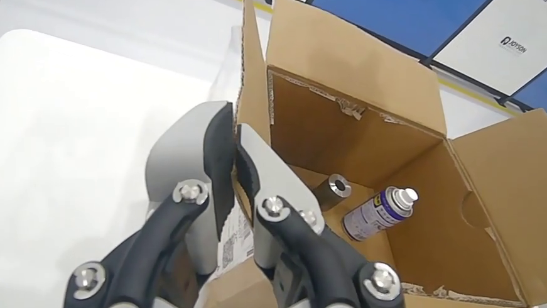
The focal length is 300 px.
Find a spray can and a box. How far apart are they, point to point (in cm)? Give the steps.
Spray can: pixel (391, 206), depth: about 37.0 cm
Box: pixel (511, 227), depth: about 33.3 cm
Offset in the image plane: about 13.1 cm
Depth offset = 37.0 - 33.3 = 3.7 cm
Distance = sqrt(offset in the image plane^2 + depth offset^2) = sqrt(13.1^2 + 3.7^2) = 13.6 cm
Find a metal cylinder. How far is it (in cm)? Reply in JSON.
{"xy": [335, 188], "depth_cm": 39.9}
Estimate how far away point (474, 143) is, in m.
0.411
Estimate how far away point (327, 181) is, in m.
0.403
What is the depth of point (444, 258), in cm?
38.2
